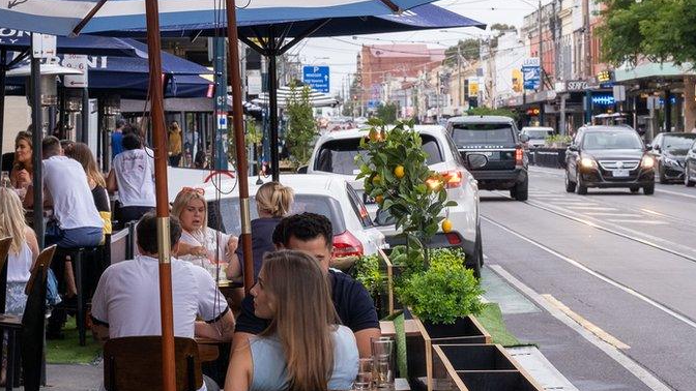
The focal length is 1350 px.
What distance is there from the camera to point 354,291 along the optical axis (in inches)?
248

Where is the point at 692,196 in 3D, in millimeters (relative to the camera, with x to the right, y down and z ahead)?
(8860, 9, 35164)

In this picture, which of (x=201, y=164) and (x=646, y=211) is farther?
(x=201, y=164)

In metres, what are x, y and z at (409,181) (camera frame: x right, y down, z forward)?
(0.42, -0.09, 9.16)

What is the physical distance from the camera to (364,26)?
1087 centimetres

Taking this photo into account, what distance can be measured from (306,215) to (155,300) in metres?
0.91

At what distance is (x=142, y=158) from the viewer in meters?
14.5

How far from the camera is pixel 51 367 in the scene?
10396 mm

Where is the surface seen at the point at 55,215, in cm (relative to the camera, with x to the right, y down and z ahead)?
(-251, 17, 1155)

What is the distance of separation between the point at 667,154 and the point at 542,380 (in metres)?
36.6

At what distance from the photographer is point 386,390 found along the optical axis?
5655 millimetres

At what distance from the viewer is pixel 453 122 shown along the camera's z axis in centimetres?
3042

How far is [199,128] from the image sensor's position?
142ft

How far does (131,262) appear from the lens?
6.75 metres

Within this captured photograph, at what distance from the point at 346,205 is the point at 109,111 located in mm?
18609

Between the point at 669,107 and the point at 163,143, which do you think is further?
the point at 669,107

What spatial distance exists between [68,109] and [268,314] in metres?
19.1

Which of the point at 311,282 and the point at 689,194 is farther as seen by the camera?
the point at 689,194

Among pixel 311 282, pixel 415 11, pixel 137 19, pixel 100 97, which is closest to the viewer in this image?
pixel 311 282

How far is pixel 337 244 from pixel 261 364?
5.71 metres

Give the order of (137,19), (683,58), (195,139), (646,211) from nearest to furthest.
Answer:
(137,19), (646,211), (195,139), (683,58)

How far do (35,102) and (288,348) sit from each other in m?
5.16

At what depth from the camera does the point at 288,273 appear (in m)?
5.04
